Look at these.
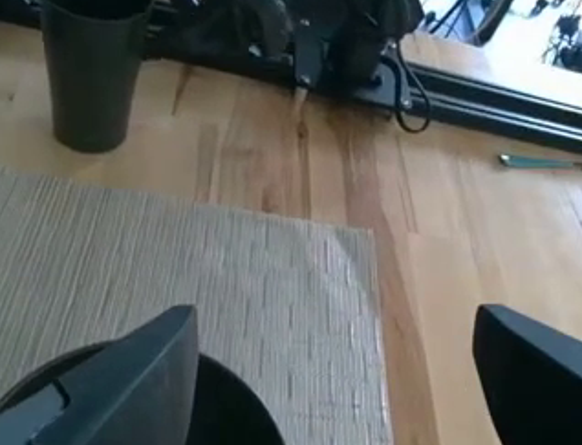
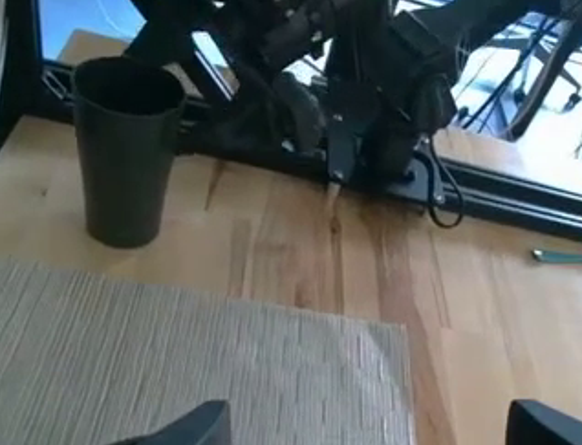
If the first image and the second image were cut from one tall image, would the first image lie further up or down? Down.
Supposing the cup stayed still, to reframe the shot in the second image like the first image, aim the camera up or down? Down.
